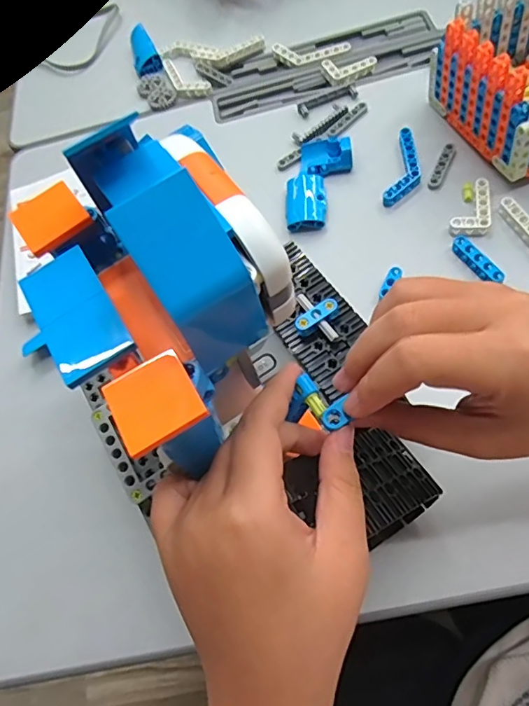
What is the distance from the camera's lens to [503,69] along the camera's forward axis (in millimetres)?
363

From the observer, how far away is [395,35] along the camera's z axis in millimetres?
520

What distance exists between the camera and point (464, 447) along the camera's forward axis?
0.219 metres

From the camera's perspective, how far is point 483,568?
306 millimetres

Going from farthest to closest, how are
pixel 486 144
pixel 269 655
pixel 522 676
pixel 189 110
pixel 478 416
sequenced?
1. pixel 189 110
2. pixel 486 144
3. pixel 522 676
4. pixel 478 416
5. pixel 269 655

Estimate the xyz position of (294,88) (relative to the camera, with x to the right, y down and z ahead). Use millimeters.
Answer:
(30, -263, 510)

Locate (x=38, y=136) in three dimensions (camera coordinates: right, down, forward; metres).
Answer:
(-0.241, -0.231, 0.547)

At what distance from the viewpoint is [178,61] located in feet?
1.811

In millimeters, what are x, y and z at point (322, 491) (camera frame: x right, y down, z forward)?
(24, 58, 214)

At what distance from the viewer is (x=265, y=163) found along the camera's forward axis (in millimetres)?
470

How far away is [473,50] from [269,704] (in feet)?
1.428

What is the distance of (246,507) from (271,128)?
403 millimetres

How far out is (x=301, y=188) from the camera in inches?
17.49

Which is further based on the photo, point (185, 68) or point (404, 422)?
point (185, 68)

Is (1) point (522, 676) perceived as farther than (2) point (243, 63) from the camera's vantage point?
No

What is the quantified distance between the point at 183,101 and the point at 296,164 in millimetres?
156

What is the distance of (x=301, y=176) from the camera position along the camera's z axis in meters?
0.451

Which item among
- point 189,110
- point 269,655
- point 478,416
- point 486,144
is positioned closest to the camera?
point 269,655

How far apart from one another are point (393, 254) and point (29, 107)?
1.473 feet

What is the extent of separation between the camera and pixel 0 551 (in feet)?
1.147

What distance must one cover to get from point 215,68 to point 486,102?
11.35 inches

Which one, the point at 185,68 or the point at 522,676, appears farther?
the point at 185,68

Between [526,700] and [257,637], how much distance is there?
0.249 metres
